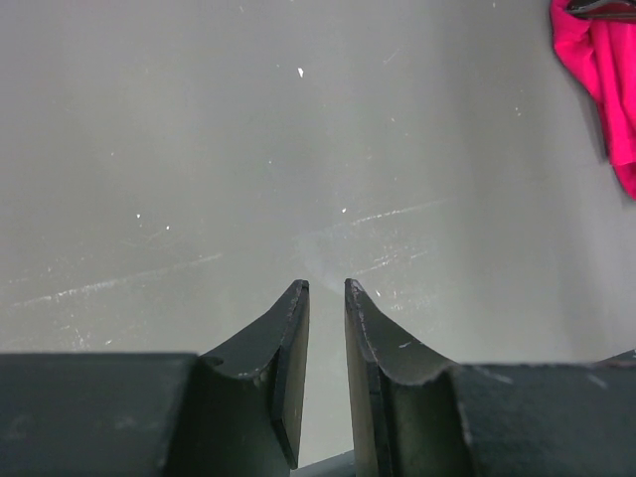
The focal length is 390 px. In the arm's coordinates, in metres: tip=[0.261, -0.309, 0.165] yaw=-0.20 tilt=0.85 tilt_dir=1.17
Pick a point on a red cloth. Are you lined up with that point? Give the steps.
Red cloth: pixel (594, 49)
Where the gripper would land if it went straight down: (284, 256)
Offset right in the picture ~ 0.251 m
Offset up in the picture ~ 0.165 m
Picture right, in the arm's axes = (cos(yaw), sin(yaw)) = (cos(-0.20), sin(-0.20)) = (0.980, -0.199)
Picture up, in the arm's axes = (-sin(yaw), cos(yaw)) = (0.199, 0.980)
Move = offset right * picture right + offset up * picture up = 0.251 * (0.980, -0.199) + 0.165 * (0.199, 0.980) = (0.279, 0.112) m
Target = tip + move = (0.261, -0.309) + (0.279, 0.112) = (0.540, -0.197) m
Length of the move = sqrt(0.279**2 + 0.112**2) = 0.301 m
Lined up (within 0.02 m)? 0.301 >= 0.02, so no
